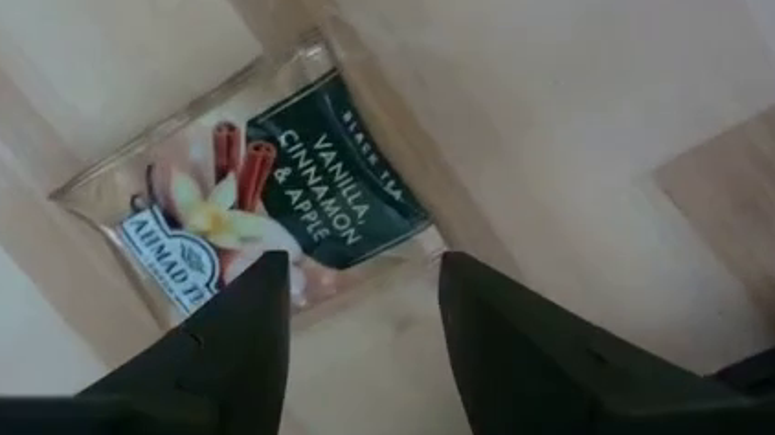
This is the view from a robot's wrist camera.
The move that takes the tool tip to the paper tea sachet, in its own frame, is 2.2 cm left, 0.4 cm up and 3.7 cm forward.
